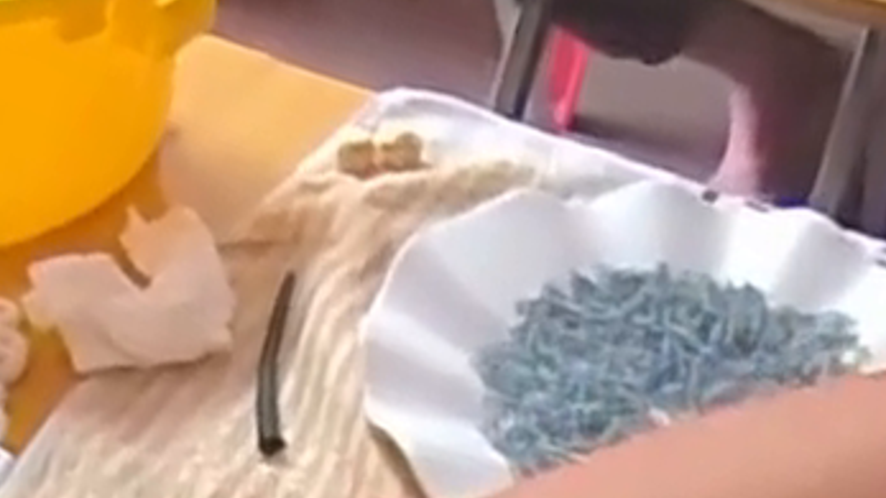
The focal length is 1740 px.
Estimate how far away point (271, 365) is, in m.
0.522
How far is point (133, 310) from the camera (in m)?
0.529
